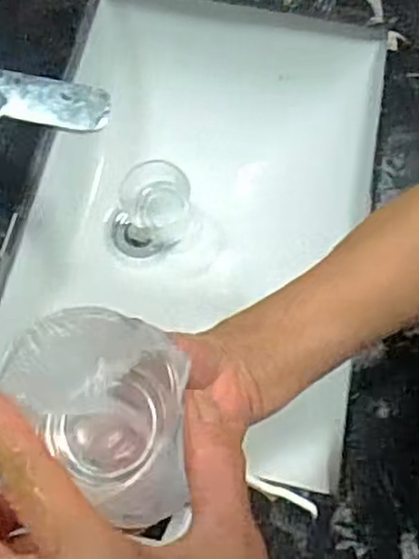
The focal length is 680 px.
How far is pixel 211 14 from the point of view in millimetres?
646

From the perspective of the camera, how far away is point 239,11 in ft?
2.111

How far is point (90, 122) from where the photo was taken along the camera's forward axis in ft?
1.571

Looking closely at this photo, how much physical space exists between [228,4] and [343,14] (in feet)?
0.373

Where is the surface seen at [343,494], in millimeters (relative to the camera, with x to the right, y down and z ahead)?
(99, 157, 544)

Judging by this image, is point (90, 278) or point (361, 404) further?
point (90, 278)

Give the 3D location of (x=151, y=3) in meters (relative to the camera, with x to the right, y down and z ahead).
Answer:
(-0.057, -0.273, 0.635)

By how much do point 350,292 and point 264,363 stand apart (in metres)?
0.068

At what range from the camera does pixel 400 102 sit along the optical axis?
0.616 metres

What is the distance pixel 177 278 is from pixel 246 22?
0.277m

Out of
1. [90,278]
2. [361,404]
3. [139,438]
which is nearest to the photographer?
[139,438]

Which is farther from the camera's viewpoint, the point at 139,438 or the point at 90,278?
the point at 90,278

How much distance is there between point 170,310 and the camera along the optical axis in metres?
0.732

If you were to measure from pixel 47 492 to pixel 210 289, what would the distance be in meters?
0.508

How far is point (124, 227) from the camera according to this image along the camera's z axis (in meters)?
0.707

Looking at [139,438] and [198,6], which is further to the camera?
[198,6]

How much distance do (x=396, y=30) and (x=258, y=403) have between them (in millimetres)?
409

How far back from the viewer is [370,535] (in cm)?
53.7

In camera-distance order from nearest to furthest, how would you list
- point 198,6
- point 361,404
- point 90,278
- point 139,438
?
point 139,438 < point 361,404 < point 198,6 < point 90,278

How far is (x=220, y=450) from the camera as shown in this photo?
26.6 cm

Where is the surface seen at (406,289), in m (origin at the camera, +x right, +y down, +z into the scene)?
(0.119, 0.004, 0.419)

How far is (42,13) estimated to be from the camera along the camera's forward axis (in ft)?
2.043
